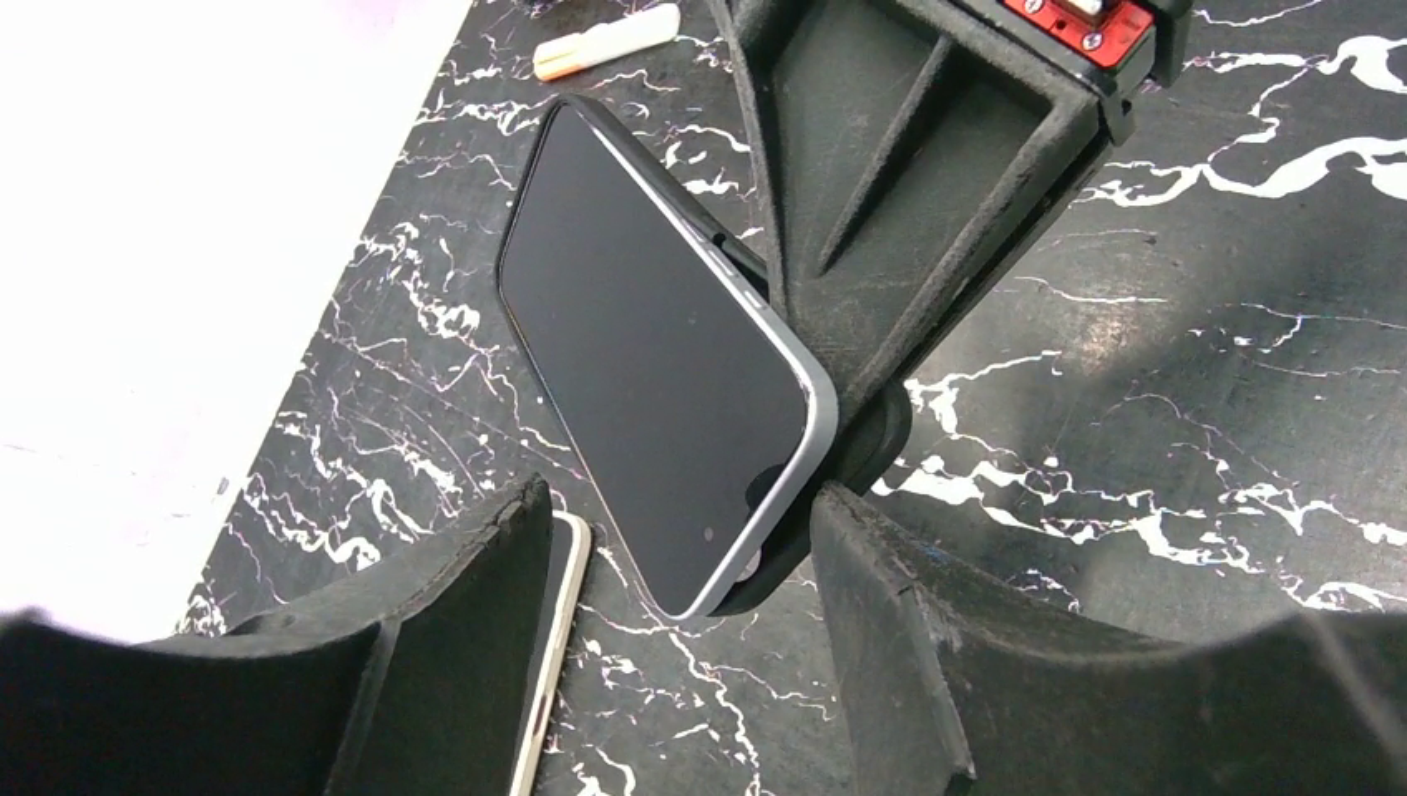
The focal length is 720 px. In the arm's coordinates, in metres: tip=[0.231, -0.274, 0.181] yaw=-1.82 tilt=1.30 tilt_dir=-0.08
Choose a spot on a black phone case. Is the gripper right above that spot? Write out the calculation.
Black phone case: pixel (871, 440)
Spot straight below the gripper: (699, 498)
Error right in the picture ≈ 0.037 m
Error up in the picture ≈ 0.008 m
Picture right, in the arm's axes = (cos(yaw), sin(yaw)) = (cos(-1.82), sin(-1.82)) = (-0.247, -0.969)
Picture up, in the arm's axes = (-sin(yaw), cos(yaw)) = (0.969, -0.247)
Move = error right × picture right + error up × picture up = 0.037 × (-0.247, -0.969) + 0.008 × (0.969, -0.247) = (-0.001, -0.038) m
Target = tip + move = (0.231, -0.274) + (-0.001, -0.038) = (0.230, -0.312) m
Distance to move = √((-0.001)² + (-0.038)²) = 0.038 m
Lined up (within 0.02 m)? 0.038 ≥ 0.02, so no
